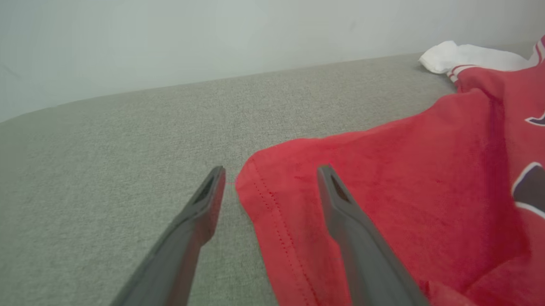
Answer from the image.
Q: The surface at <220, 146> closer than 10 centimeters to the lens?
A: No
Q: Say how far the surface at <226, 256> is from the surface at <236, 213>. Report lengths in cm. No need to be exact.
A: 3
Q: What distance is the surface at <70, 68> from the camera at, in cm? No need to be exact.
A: 38
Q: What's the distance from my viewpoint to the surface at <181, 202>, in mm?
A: 146
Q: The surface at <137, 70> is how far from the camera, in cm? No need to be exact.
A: 41
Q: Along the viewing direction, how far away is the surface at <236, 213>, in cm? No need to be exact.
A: 14
